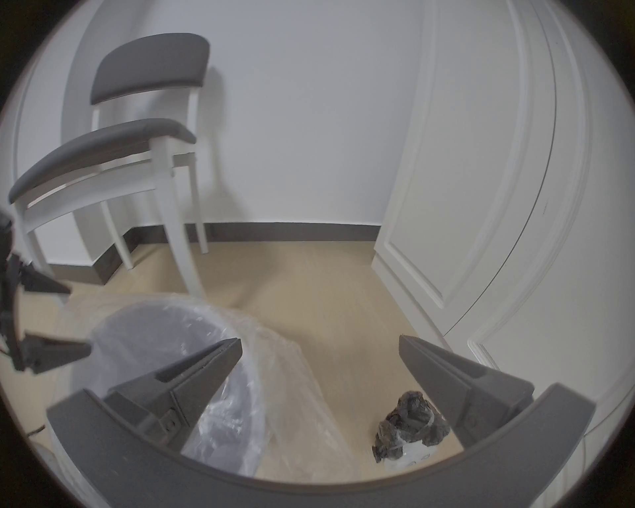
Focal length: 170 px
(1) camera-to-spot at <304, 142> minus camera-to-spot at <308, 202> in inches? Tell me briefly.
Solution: Looks like -5.6 inches.
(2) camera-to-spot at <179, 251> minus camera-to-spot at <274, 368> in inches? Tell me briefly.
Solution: Looks like 3.6 inches.
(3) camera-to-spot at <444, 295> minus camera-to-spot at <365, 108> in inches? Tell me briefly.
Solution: Looks like -7.0 inches.
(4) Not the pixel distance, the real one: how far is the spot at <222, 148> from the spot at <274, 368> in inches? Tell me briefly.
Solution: 26.6 inches or so.
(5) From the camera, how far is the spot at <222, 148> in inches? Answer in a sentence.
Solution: I'd say 19.8 inches.
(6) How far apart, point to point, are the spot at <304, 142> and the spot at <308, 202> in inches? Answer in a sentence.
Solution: The distance is about 9.5 inches.
